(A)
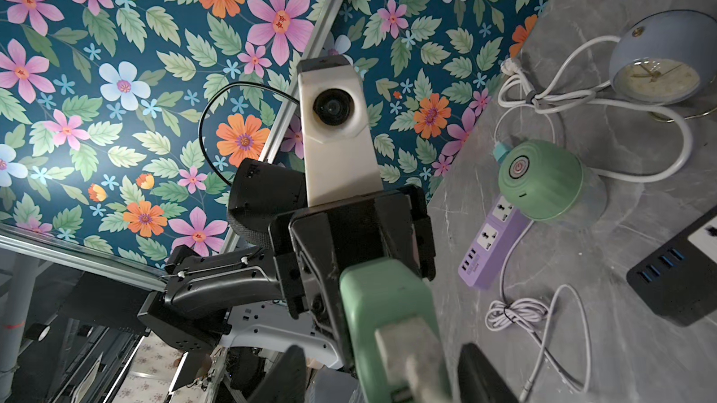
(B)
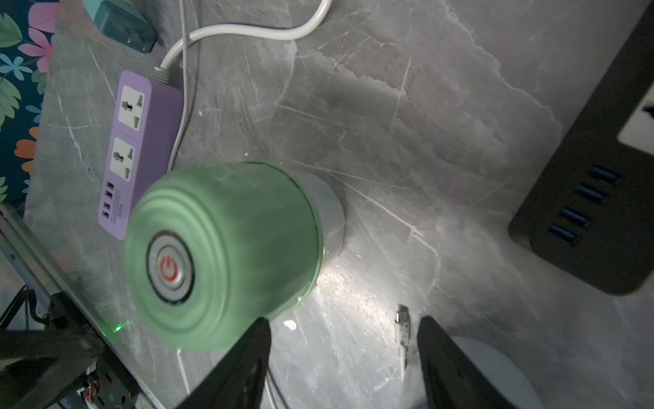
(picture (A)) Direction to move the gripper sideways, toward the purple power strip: right.
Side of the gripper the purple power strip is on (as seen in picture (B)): left
